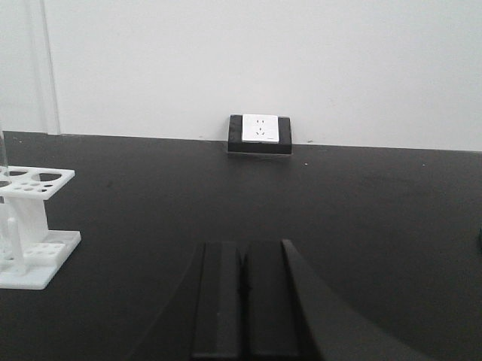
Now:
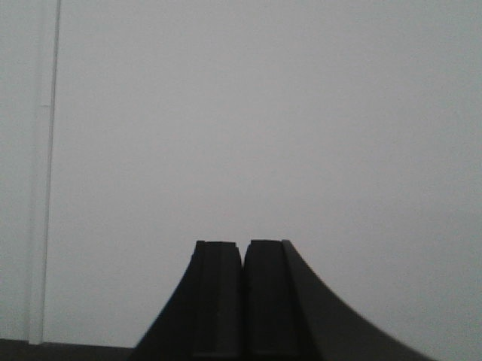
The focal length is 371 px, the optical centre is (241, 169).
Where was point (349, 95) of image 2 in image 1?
out of view
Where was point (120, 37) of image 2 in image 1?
out of view
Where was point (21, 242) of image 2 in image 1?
[20, 31]
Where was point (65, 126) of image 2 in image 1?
out of view
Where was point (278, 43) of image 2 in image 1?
out of view
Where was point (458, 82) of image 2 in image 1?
out of view
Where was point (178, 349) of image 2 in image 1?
on the gripper
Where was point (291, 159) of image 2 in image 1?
out of view
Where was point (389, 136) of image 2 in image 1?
out of view
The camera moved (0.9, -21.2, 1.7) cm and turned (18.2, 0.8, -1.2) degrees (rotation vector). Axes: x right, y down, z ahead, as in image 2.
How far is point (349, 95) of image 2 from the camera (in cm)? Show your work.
In image 1: out of view, so can't triangulate
Estimated depth ≈ 88.4 cm
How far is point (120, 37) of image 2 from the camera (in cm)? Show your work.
In image 1: out of view, so can't triangulate
Estimated depth ≈ 86.1 cm
